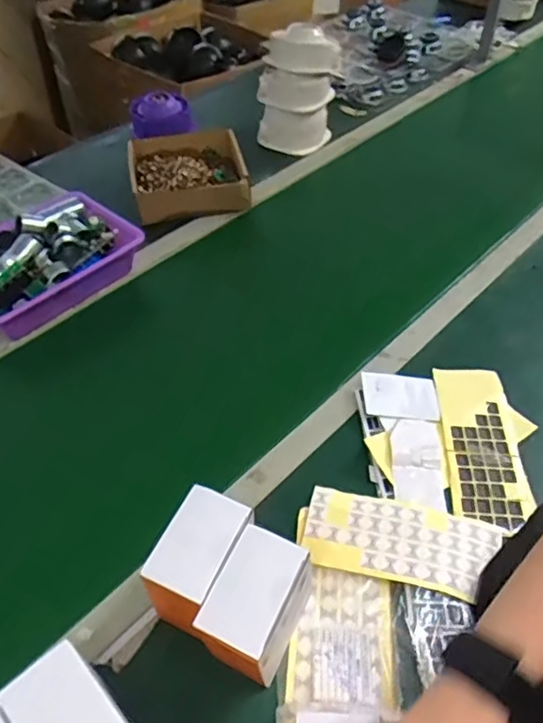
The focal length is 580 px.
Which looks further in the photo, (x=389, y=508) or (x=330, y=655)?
(x=389, y=508)

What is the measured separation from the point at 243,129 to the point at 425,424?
118.1cm

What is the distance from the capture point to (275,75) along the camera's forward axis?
112.7cm

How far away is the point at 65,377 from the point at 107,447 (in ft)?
0.573

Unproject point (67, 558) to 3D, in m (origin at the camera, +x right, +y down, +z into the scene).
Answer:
(-0.415, 0.402, 1.177)

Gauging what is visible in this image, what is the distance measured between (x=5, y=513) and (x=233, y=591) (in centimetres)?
83.0

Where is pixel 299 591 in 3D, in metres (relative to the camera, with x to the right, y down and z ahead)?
(0.028, 0.231, 0.580)

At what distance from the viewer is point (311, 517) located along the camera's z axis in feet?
2.117

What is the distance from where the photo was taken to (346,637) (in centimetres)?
56.2

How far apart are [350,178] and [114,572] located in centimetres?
101.0

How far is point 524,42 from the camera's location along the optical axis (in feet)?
5.321

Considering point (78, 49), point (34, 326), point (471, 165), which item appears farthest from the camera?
point (78, 49)

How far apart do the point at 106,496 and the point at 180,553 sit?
2.510ft

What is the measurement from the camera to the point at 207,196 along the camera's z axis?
3.368 ft

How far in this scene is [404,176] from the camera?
1386mm

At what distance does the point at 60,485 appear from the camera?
3.890 ft

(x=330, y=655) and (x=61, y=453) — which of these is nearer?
(x=330, y=655)

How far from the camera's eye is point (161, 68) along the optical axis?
1.733 meters

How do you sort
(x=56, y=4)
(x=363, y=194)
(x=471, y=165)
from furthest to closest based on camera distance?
1. (x=56, y=4)
2. (x=471, y=165)
3. (x=363, y=194)

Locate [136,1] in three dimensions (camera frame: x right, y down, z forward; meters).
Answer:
(-0.484, -1.290, 2.065)

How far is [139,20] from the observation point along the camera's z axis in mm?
1952

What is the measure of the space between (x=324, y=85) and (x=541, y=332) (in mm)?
648
